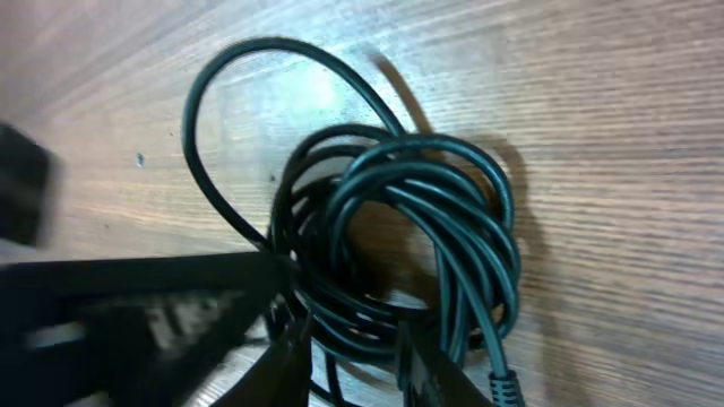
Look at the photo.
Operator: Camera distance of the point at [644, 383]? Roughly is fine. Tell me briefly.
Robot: Estimated at 12 cm.
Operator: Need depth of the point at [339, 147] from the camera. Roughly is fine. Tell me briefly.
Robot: About 17 cm from the camera.
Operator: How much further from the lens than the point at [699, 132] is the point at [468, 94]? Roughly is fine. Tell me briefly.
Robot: 4 cm behind.
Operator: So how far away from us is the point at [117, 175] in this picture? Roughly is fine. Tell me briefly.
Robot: About 33 cm.
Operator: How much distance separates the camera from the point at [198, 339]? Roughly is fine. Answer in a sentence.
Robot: That's 11 cm.
